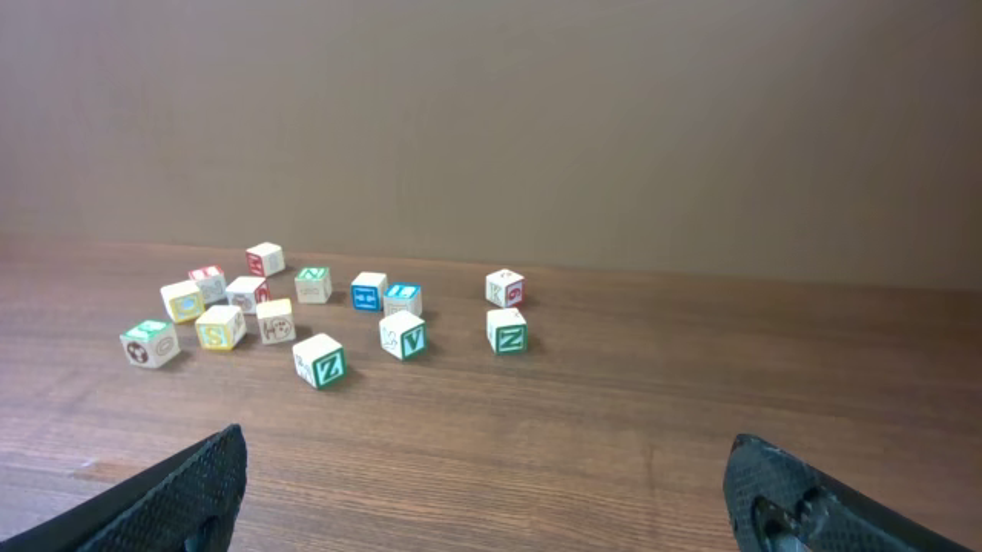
**Quick one: tapping the pale cube at (151, 347) to move it nearer the top block at (502, 282). left or right side, as seen in the image? Format: JSON**
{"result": "left"}

**If a person looks straight into the lens, is the top block at (502, 282) on their left side relative to the pale cube at (151, 347)? Format: JSON**
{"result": "yes"}

